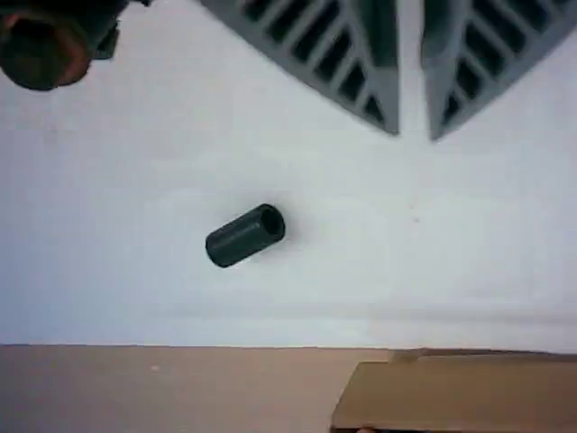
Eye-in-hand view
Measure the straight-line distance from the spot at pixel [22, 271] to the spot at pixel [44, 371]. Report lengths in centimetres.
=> 6 centimetres
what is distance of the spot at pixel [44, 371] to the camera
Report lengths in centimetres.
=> 23 centimetres
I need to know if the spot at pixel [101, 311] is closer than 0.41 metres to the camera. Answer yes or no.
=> yes
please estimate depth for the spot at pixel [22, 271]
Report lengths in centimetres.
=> 25 centimetres
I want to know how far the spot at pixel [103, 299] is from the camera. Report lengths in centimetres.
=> 25 centimetres
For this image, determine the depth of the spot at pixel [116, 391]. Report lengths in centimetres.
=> 24 centimetres
